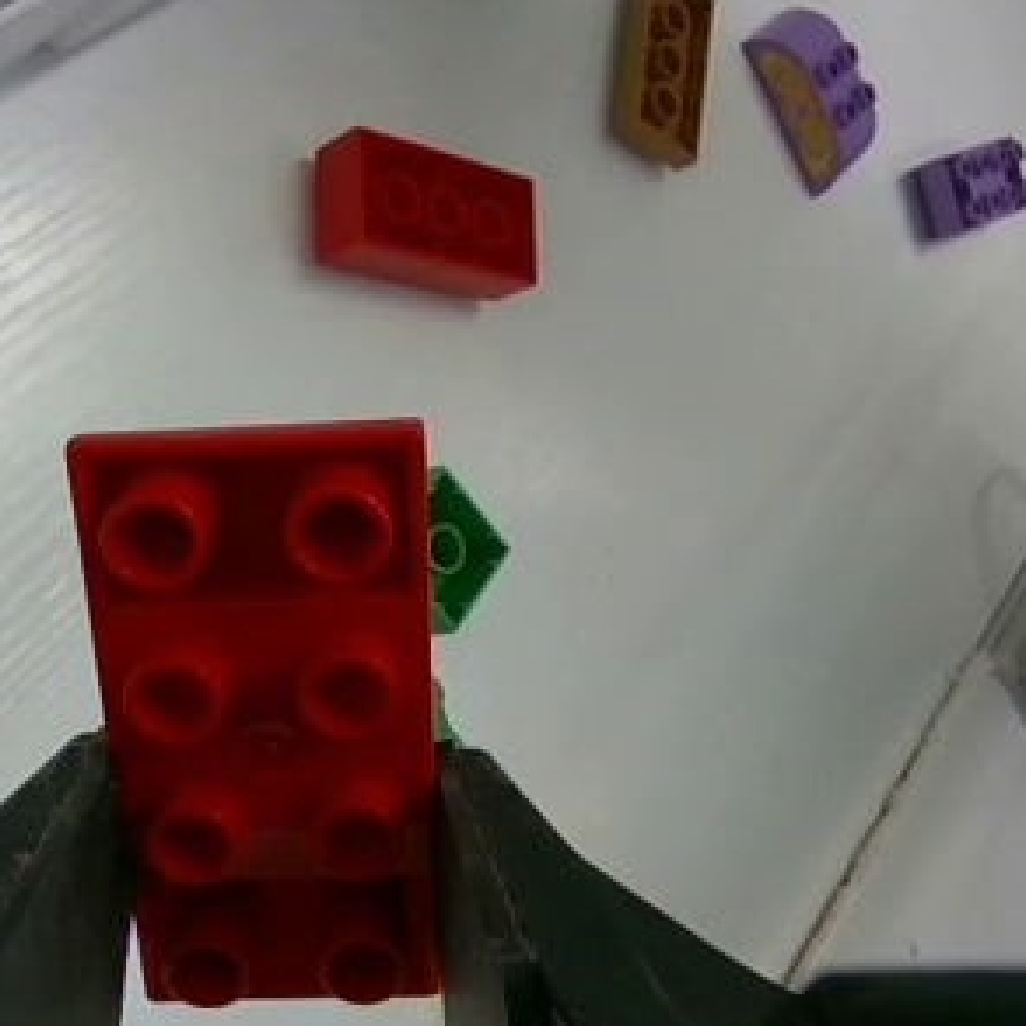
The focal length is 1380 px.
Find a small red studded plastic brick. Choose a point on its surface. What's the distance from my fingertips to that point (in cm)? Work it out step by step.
Where the fingertips would meet: at (283, 774), depth ~ 14.9 cm
Small red studded plastic brick: at (414, 215), depth ~ 36.4 cm
Ahead = object depth - fingertip depth = 36.4 - 14.9 = 21.5 cm
Right of the fingertips ~ 2.5 cm
Down from the fingertips ~ -12.1 cm
Straight-line distance = sqrt(ahead**2 + right**2 + down**2) = sqrt(21.5**2 + 2.5**2 + (-12.1)**2) = 24.8 cm
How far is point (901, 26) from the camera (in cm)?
56.2
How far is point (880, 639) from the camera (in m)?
0.51
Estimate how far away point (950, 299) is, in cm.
56.3
